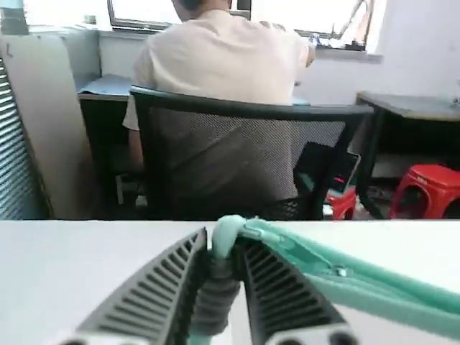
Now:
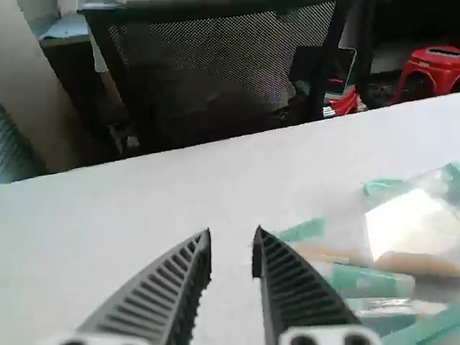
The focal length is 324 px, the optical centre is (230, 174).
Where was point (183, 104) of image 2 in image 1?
[198, 181]
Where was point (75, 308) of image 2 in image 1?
out of view
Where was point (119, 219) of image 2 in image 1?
hidden
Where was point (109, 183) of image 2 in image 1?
[123, 246]
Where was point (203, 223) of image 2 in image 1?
hidden
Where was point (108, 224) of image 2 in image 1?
hidden
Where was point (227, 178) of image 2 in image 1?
hidden
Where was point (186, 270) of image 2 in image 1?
on the gripper
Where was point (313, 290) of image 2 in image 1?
on the gripper
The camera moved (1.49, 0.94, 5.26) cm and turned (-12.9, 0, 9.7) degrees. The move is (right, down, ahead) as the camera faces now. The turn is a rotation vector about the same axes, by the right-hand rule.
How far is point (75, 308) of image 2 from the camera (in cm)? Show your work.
Match in image 1: out of view, so can't triangulate
Estimated depth ≈ 28.3 cm
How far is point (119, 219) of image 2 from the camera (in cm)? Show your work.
Match in image 1: hidden, so can't triangulate
Estimated depth ≈ 36.4 cm
